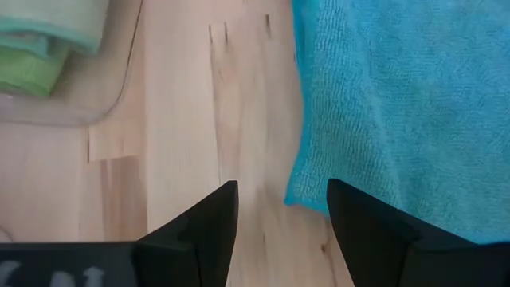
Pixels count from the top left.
Left or right: which way does the soft light green microfiber towel @ (x=29, y=71) travel to reach the turquoise towel @ (x=404, y=59) in this shot? -> Right.
If the gripper moves 1.1 in straight forward, do its fingertips overshoot the position level with the turquoise towel @ (x=404, y=59)? -> No.
